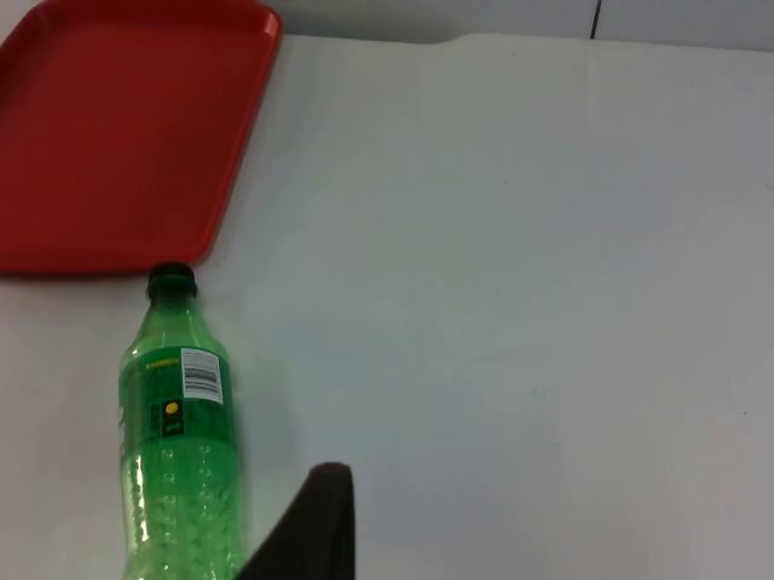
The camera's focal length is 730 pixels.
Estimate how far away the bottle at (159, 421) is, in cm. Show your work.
Physical size ≈ 5.8 cm
Edges: (120, 423), (232, 420)
Size in pixels = √((232 - 120)² + (423 - 420)²) = 112 px
Distance from the camera = focal length × physical size / size in pixels = 730 × 5.8 / 112 = 37.8 cm
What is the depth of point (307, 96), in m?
0.652
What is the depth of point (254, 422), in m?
0.443
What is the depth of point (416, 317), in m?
0.493
